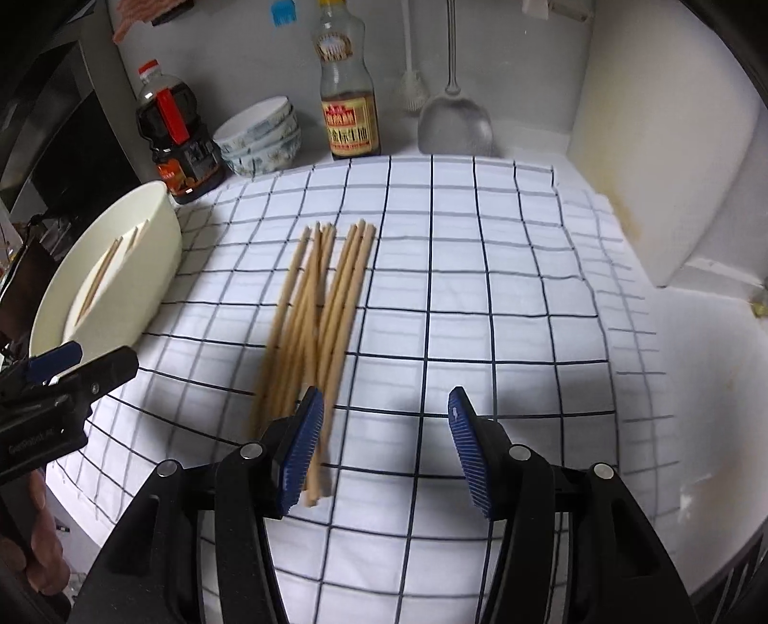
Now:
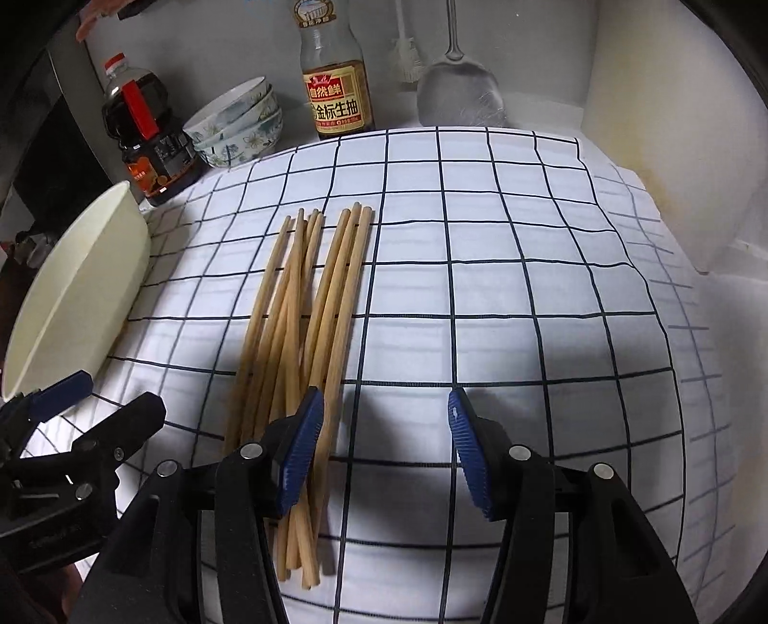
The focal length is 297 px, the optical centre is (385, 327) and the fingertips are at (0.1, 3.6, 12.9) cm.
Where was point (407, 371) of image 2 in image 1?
[394, 352]
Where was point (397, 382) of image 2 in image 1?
[385, 359]
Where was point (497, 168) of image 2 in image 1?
[479, 193]
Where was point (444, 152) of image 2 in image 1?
[436, 179]
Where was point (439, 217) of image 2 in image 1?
[427, 235]
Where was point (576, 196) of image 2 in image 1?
[545, 219]
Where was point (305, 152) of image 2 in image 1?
[321, 172]
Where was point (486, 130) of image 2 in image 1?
[472, 160]
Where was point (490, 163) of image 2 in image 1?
[473, 189]
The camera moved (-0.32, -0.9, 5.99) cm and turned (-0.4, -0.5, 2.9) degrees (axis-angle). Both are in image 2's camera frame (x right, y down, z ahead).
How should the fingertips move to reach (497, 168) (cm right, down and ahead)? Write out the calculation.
Same point in image 1: (479, 193)
Lens distortion: too large to triangulate
Depth ≈ 21.6 cm
Right of the camera ≈ 9.7 cm
Down from the camera ≈ -13.8 cm
From the fingertips = (right, down, depth) - fingertips = (9.7, -13.8, 21.6) - (0.1, 3.6, 12.9) = (9.6, -17.4, 8.7) cm
Between the fingers? no
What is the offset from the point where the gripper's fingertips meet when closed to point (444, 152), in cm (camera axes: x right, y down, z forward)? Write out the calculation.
Same point in image 1: (436, 179)
Lens distortion: too large to triangulate
Depth ≈ 22.7 cm
Right of the camera ≈ 5.2 cm
Down from the camera ≈ -15.6 cm
From the fingertips = (right, down, depth) - fingertips = (5.2, -15.6, 22.7) - (0.1, 3.6, 12.9) = (5.1, -19.2, 9.8) cm
Between the fingers? no
